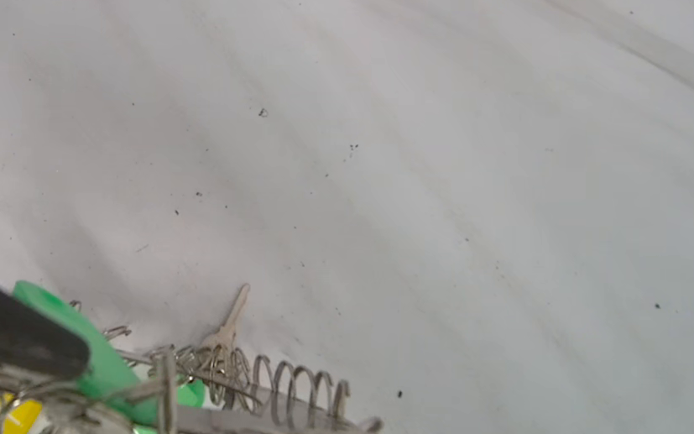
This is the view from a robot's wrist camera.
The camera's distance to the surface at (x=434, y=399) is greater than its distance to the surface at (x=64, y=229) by 62 mm.
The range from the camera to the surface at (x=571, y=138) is 358 mm.
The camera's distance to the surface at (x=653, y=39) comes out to 393 mm.
